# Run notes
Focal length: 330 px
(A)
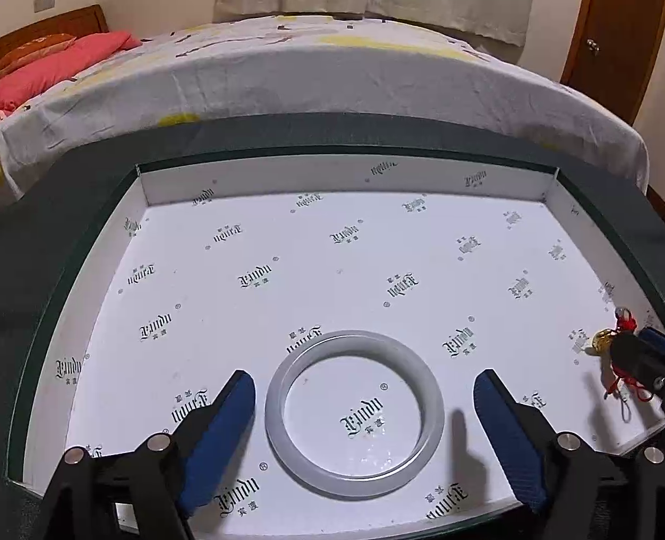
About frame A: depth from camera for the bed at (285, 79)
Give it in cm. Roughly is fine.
39cm
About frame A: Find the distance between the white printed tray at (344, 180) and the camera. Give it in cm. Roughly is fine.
22cm
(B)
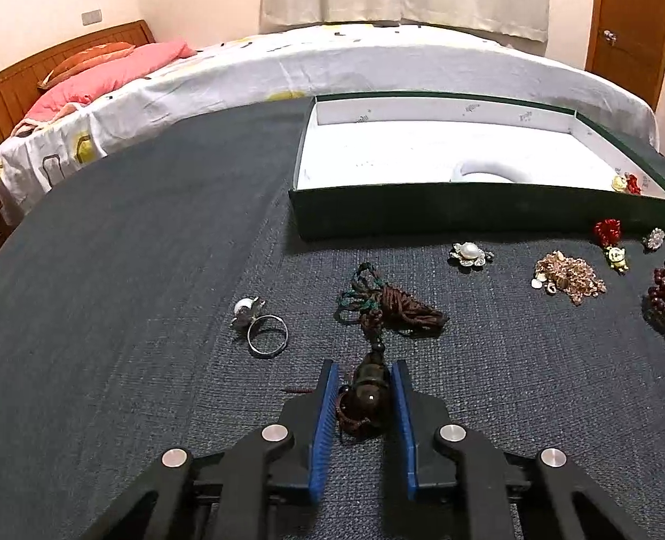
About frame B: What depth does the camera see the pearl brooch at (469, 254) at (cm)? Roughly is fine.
17cm
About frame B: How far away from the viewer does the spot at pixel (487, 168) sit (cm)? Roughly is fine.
24cm
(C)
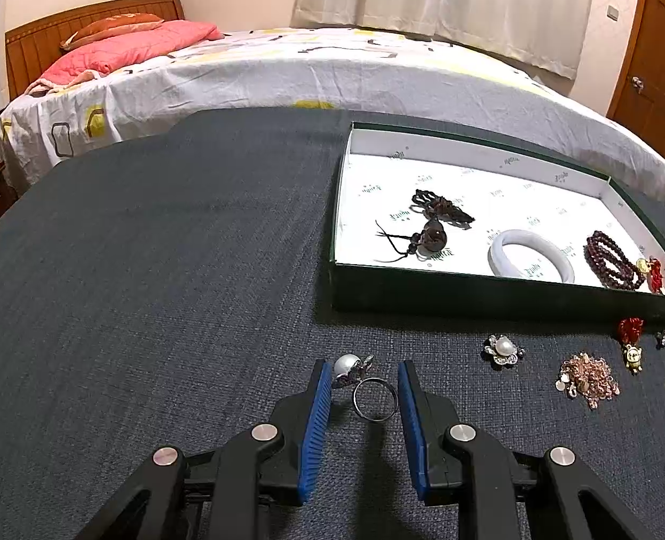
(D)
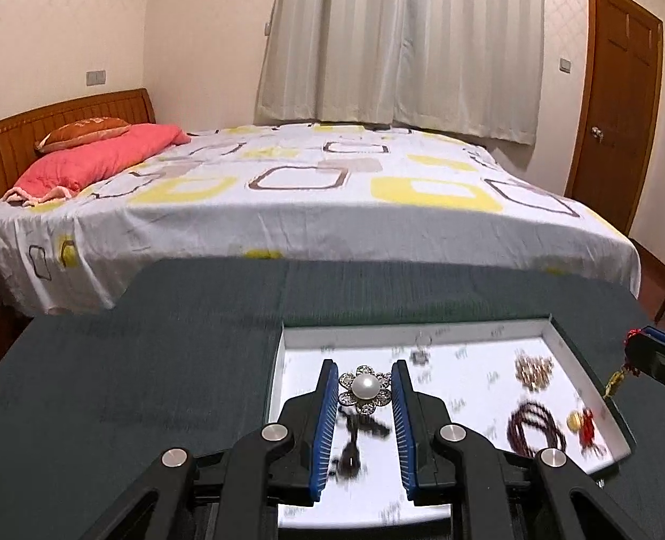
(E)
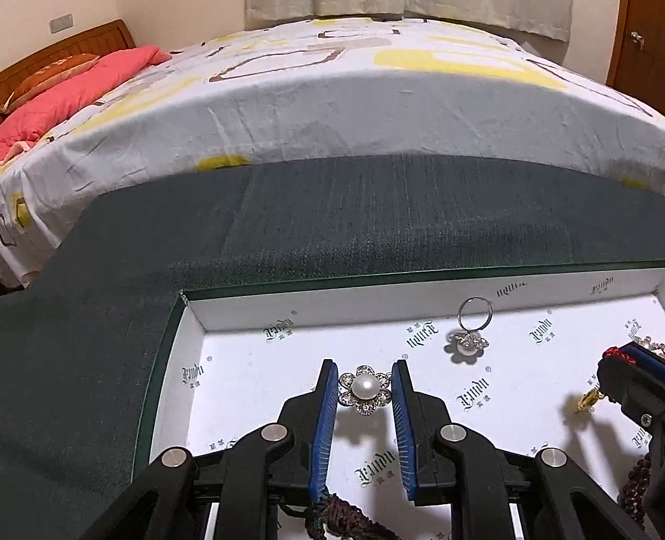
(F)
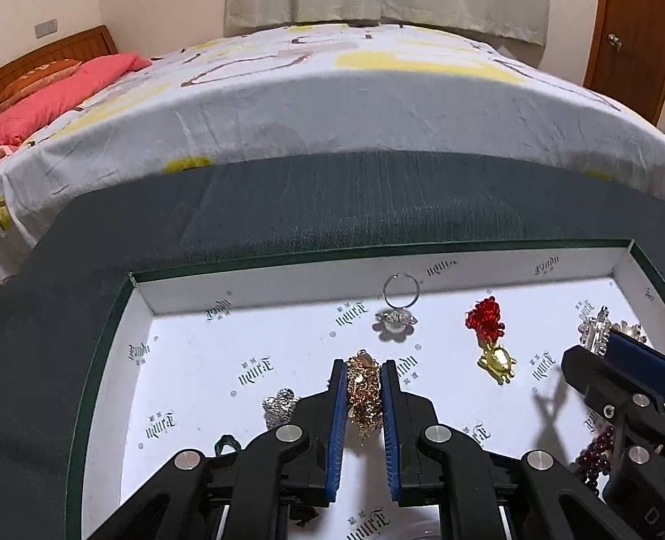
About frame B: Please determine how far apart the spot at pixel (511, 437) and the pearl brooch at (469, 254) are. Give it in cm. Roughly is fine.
10cm
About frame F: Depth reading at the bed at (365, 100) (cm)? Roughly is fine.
34cm
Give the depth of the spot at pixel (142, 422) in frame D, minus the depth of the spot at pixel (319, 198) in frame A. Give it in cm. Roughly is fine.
4cm
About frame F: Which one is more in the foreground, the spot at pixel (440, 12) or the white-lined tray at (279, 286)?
the white-lined tray at (279, 286)
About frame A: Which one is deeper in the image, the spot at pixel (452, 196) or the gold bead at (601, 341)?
the spot at pixel (452, 196)
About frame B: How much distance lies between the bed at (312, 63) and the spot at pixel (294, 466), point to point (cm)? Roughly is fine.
62cm
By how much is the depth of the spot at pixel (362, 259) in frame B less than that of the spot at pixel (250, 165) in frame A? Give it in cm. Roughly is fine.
3cm
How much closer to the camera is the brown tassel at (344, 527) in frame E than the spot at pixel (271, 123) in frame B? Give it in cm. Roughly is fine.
27cm
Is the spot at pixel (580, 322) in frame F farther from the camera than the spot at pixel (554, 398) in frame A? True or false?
true
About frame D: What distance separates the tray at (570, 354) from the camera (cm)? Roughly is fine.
30cm
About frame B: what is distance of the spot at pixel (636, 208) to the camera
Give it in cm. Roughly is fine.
16cm
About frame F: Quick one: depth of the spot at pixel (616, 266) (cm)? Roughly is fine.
17cm
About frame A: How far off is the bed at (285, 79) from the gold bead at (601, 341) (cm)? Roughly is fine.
45cm
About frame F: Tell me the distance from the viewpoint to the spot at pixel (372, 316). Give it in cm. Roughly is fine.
17cm
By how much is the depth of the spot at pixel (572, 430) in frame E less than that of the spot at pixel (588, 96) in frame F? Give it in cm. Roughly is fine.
25cm
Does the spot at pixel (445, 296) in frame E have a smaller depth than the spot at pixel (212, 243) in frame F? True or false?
true
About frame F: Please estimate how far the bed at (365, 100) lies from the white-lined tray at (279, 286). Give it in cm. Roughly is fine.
27cm
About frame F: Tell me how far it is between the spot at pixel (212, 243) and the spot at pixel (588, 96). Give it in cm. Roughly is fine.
60cm
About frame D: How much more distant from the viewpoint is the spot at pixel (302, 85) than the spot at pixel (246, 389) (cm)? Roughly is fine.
137cm
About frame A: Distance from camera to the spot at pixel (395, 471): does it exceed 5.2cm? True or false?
true
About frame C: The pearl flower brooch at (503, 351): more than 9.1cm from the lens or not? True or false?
true
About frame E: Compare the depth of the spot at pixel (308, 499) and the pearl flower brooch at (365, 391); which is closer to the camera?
the spot at pixel (308, 499)
